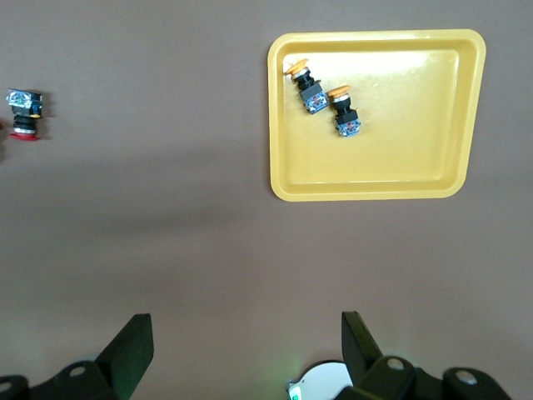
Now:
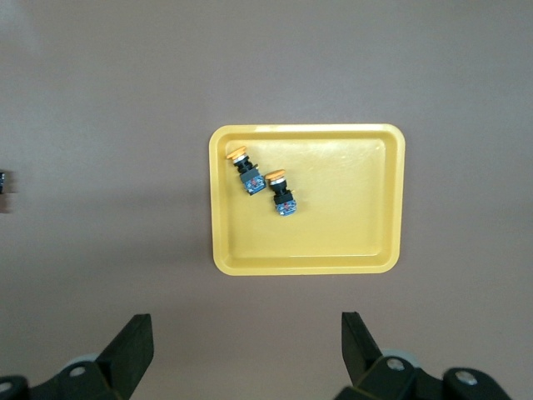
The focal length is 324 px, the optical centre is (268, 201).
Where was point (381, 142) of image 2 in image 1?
[456, 53]
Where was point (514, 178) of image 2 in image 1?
out of view
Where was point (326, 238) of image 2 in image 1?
[387, 162]
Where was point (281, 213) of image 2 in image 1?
[344, 134]
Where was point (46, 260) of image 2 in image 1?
[93, 189]
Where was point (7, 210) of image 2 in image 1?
[48, 136]
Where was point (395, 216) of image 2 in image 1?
[464, 136]
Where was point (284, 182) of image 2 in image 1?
[348, 100]
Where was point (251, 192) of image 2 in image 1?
[312, 110]
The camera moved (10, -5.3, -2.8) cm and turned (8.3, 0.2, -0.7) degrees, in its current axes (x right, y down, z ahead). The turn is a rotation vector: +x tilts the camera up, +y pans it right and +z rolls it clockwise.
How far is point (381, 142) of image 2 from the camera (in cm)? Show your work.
In image 1: (456, 53)
Lens distortion: small
Without the rotation = (456, 53) rotated by (-8.3, -0.2, 0.7) degrees = (446, 109)
Shift in x = 446 - 381 = 65 px
Pixels from centre = 446 - 268 = 178 px
Depth = (focal length * move right - pixels from centre * move ahead) / shift = (324 * 10 - 178 * (-2.8)) / 65 = (3240 - (-498.4)) / 65 = 3738.4 / 65 = 57.5 cm
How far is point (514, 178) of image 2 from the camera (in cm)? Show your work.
In image 1: out of view, so can't triangulate
Depth ~ 57.6 cm
